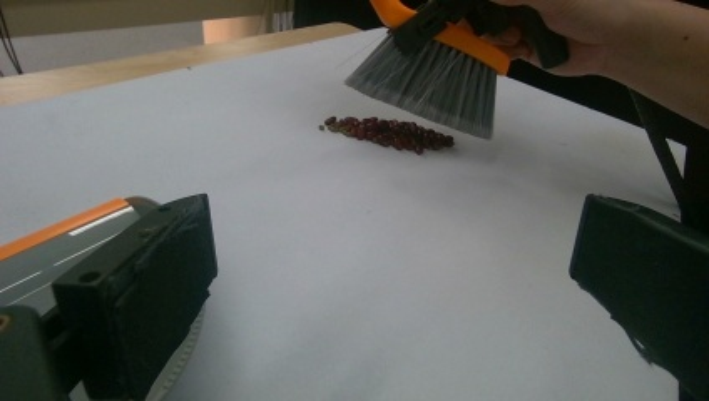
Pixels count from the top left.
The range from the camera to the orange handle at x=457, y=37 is 0.29 m.
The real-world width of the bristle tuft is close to 0.06 m.
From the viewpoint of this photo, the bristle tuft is 0.31 m away.
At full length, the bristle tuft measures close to 0.12 m.
